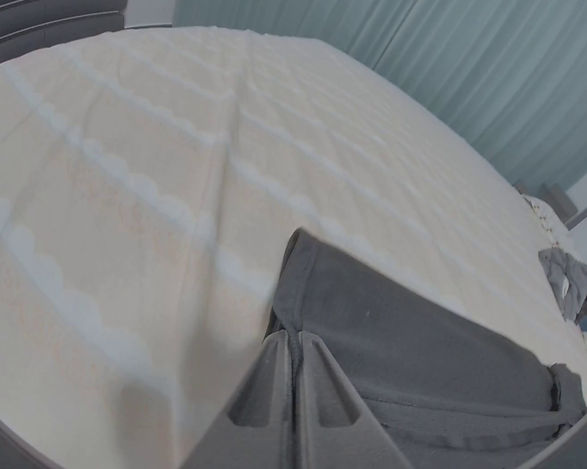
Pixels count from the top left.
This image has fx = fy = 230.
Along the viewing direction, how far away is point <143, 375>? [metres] 0.083 metres.
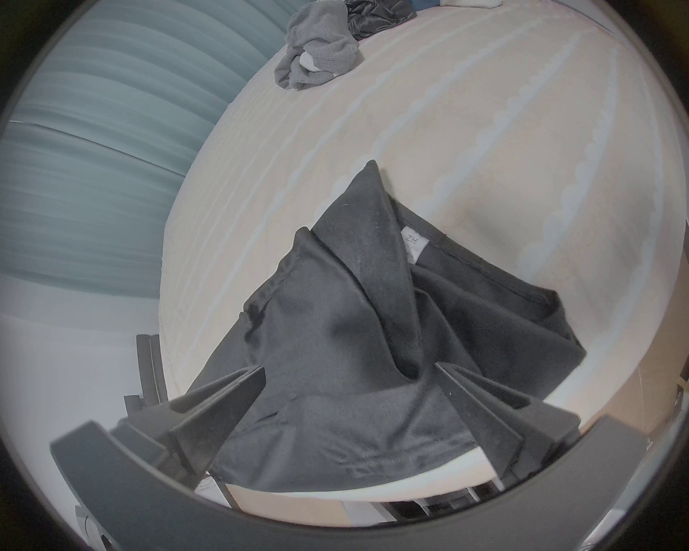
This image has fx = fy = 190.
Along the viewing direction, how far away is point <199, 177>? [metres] 0.568 metres.
